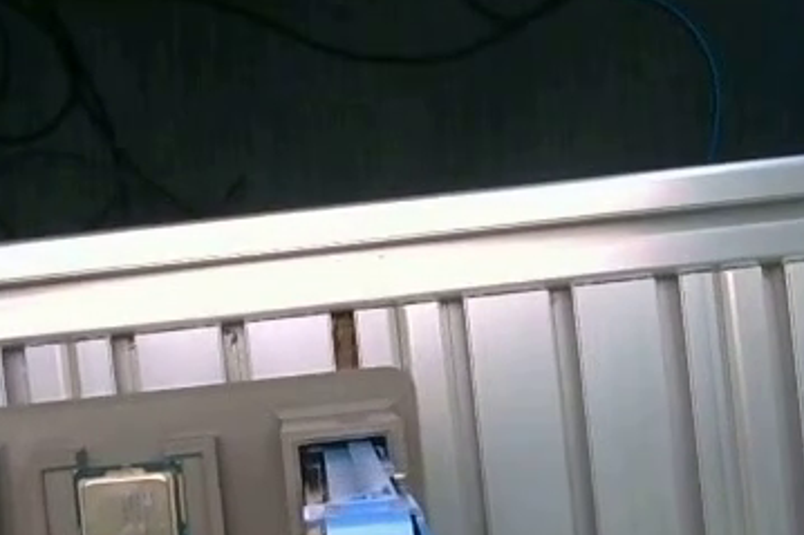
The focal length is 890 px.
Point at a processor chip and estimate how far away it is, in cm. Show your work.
Location: (131, 509)
Edges: (81, 523), (182, 515)
Span in the image = √((182 − 81)² + (523 − 515)²) = 101 px
True span ≈ 3.4 cm
Distance = focal length × true span / span in the image = 890 × 3.4 / 101 = 30.0 cm
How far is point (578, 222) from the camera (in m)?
0.322
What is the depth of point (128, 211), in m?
1.124
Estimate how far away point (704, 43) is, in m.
1.134
